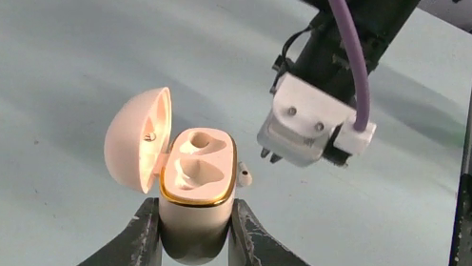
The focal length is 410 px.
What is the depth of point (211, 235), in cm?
12.1
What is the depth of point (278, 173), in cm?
46.9
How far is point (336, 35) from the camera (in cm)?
30.1
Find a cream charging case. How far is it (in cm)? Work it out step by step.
Location: (190, 163)
Edge pixels: (130, 100), (226, 232)
Size in the image = sqrt((226 - 130)^2 + (232 - 100)^2) = 163 px
Real size ≈ 5.0 cm
Depth = focal length * real size / size in the image = 410 * 5.0 / 163 = 12.6 cm
